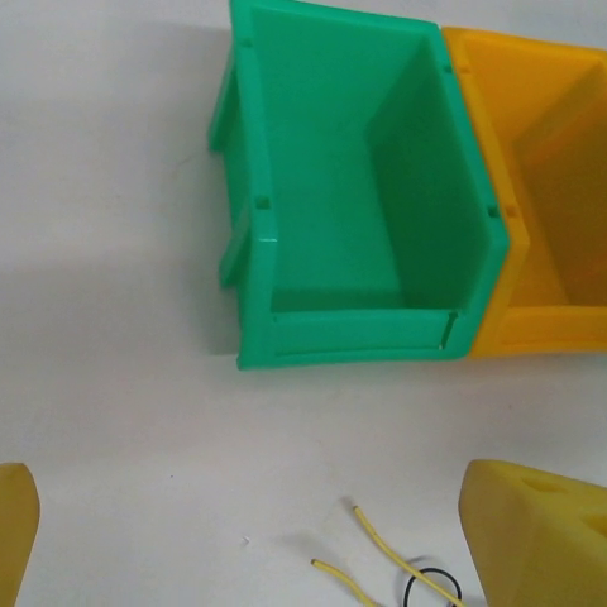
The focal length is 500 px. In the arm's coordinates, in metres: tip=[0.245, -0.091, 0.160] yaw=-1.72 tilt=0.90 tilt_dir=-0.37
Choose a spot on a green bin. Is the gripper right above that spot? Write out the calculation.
Green bin: at (359, 204)
Where the gripper would land: (164, 509)
Error right in the image ≈ 0.110 m
Error up in the image ≈ 0.175 m
Image right, in the arm's axes = (cos(yaw), sin(yaw)) = (cos(-1.72), sin(-1.72)) = (-0.149, -0.989)
Image up, in the arm's axes = (-sin(yaw), cos(yaw)) = (0.989, -0.149)
Move = error right × image right + error up × image up = 0.110 × (-0.149, -0.989) + 0.175 × (0.989, -0.149) = (0.157, -0.135) m
New position = tip + move = (0.245, -0.091) + (0.157, -0.135) = (0.402, -0.226) m
Distance to move = √(0.157² + (-0.135)²) = 0.207 m
Lined up (within 0.02 m)? 0.207 ≥ 0.02, so no
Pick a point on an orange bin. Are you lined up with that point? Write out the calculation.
Orange bin: at (555, 204)
Where the gripper would land: (164, 509)
Error right in the image ≈ 0.246 m
Error up in the image ≈ 0.187 m
Image right, in the arm's axes = (cos(yaw), sin(yaw)) = (cos(-1.72), sin(-1.72)) = (-0.149, -0.989)
Image up, in the arm's axes = (-sin(yaw), cos(yaw)) = (0.989, -0.149)
Move = error right × image right + error up × image up = 0.246 × (-0.149, -0.989) + 0.187 × (0.989, -0.149) = (0.148, -0.271) m
New position = tip + move = (0.245, -0.091) + (0.148, -0.271) = (0.393, -0.362) m
Distance to move = √(0.148² + (-0.271)²) = 0.309 m
Lined up (within 0.02 m)? 0.309 ≥ 0.02, so no
